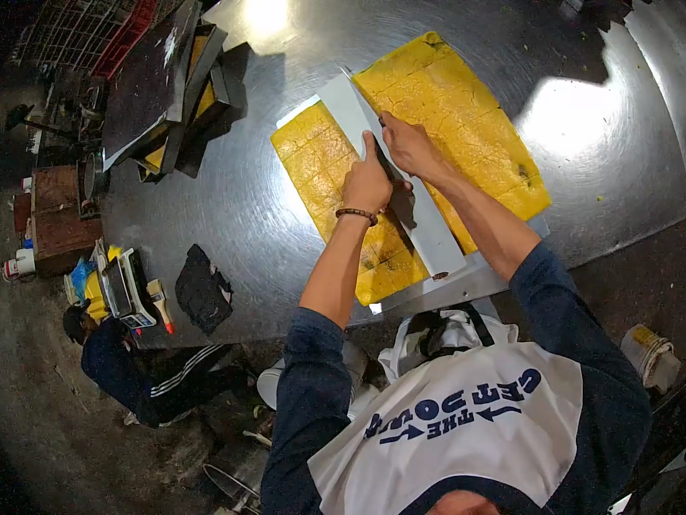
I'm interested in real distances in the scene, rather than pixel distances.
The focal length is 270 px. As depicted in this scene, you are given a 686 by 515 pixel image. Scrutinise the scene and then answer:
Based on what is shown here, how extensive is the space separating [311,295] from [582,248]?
21.16 inches

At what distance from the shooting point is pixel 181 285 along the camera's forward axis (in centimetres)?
74.6

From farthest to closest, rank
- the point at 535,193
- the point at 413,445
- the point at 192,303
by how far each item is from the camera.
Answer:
the point at 192,303
the point at 535,193
the point at 413,445

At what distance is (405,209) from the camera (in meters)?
0.45

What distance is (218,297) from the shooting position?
70.2cm

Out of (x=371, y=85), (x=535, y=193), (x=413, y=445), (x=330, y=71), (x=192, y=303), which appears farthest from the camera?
(x=192, y=303)

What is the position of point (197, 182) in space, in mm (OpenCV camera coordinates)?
(-429, -216, 665)

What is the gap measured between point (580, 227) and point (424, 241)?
34.8cm

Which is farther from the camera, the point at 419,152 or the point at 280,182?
the point at 280,182

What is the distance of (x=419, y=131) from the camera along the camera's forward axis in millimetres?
348

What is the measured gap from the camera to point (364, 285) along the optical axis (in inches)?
20.36

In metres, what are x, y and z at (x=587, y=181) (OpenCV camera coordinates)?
(0.493, -0.157, 0.344)

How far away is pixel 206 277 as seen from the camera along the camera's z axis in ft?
2.31

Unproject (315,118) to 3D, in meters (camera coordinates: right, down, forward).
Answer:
(-0.061, -0.284, 0.487)

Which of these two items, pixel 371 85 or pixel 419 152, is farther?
pixel 371 85

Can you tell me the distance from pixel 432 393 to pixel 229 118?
0.72m

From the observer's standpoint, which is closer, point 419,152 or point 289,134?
point 419,152

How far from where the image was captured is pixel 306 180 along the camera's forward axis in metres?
0.52

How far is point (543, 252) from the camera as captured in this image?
41.6 cm

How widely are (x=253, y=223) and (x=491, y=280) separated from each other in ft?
1.83

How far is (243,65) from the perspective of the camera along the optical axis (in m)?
0.53

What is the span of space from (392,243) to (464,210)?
18.3 centimetres

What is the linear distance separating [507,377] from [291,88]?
0.68 m
